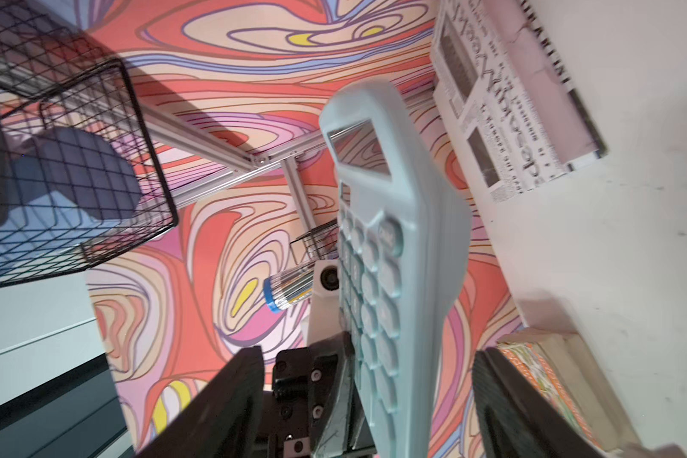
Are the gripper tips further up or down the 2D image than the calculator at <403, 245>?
The gripper tips are further down in the 2D image.
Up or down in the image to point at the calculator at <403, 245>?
That's a move up.
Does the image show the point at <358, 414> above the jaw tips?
No.
